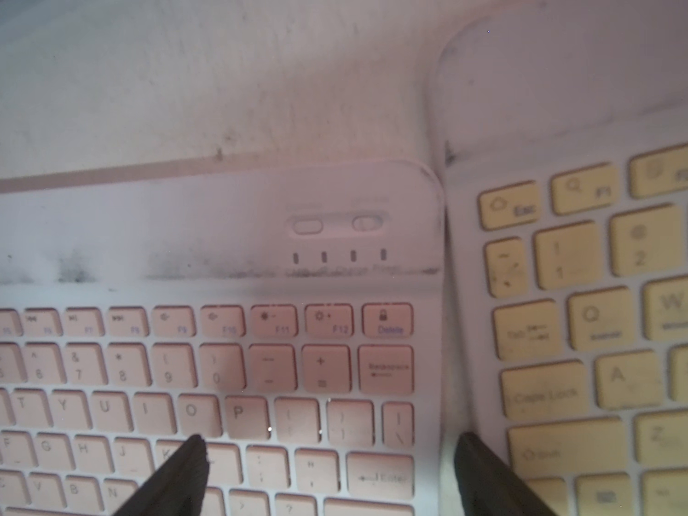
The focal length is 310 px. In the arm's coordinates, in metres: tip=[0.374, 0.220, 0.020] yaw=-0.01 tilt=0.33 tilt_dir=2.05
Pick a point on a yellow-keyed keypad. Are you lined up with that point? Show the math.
Yellow-keyed keypad: at (665, 171)
Going straight down, the gripper lands at: (337, 431)
Error right in the image ≈ 0.081 m
Error up in the image ≈ 0.077 m
Image right, in the arm's axes = (cos(yaw), sin(yaw)) = (cos(-0.01), sin(-0.01)) = (1.000, -0.010)
Image up, in the arm's axes = (-sin(yaw), cos(yaw)) = (0.010, 1.000)
Move = error right * image right + error up * image up = 0.081 * (1.000, -0.010) + 0.077 * (0.010, 1.000) = (0.082, 0.076) m
Target = tip + move = (0.374, 0.220) + (0.082, 0.076) = (0.456, 0.296) m
Distance to move = sqrt(0.082^2 + 0.076^2) = 0.112 m
Lined up (within 0.02 m)? 0.112 >= 0.02, so no
